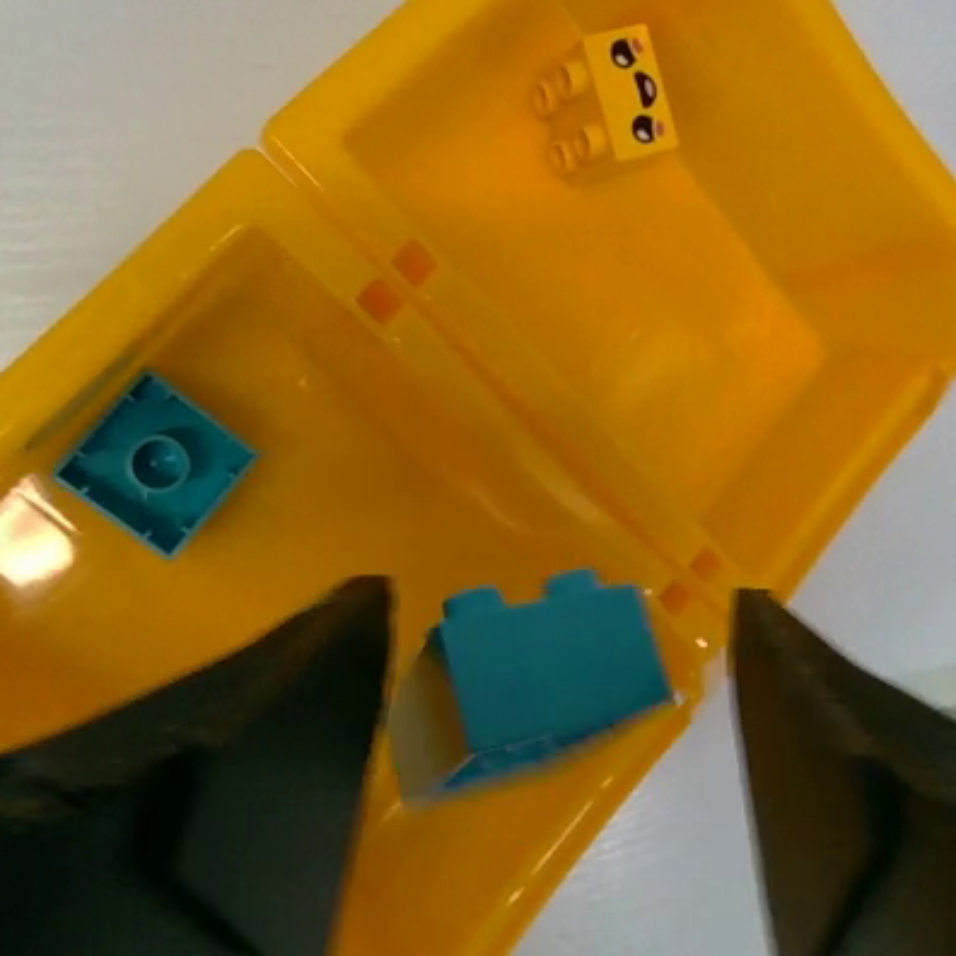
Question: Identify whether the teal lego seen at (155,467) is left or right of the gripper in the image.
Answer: Left

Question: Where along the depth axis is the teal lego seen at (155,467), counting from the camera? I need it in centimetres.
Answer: 21.4 centimeters

